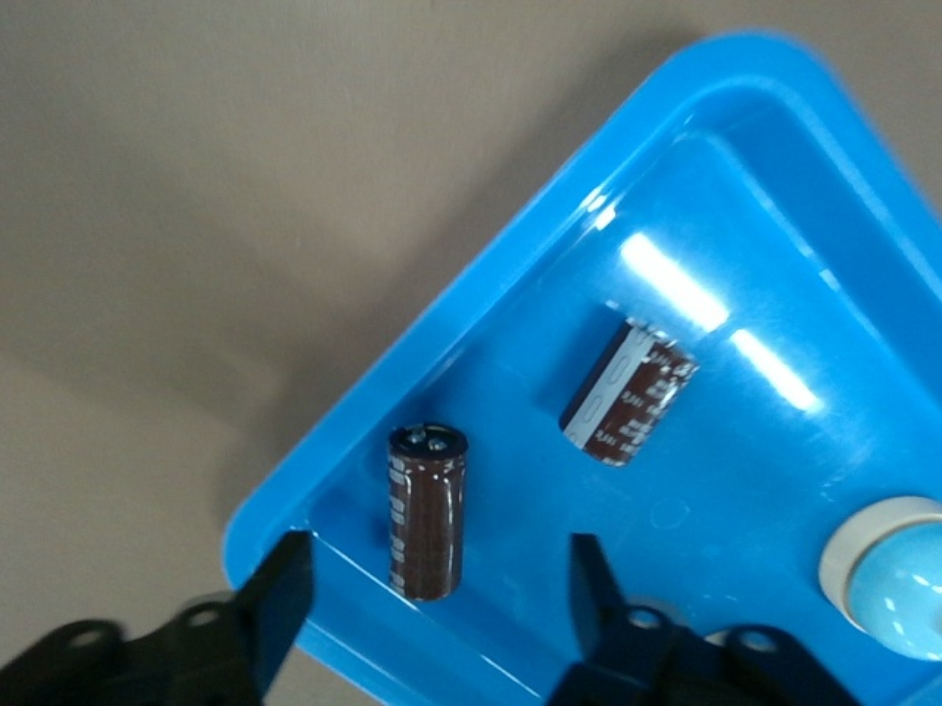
Query: Estimate the camera's range to the dark cylindrical capacitor located at (427, 452). Give it in inches.
Result: roughly 8.0 inches
Query: The dark brown capacitor located at (639, 375) width? Give it in inches.
Result: roughly 1.1 inches
Query: What's the dark cylindrical capacitor located at (427, 452)'s width? Give it in inches.
Result: roughly 1.0 inches
Query: In the real world, how long is the dark cylindrical capacitor located at (427, 452)? Give it in inches.
Result: roughly 2.6 inches
Query: Determine the length of the dark brown capacitor located at (639, 375). Give it in inches.
Result: roughly 1.9 inches
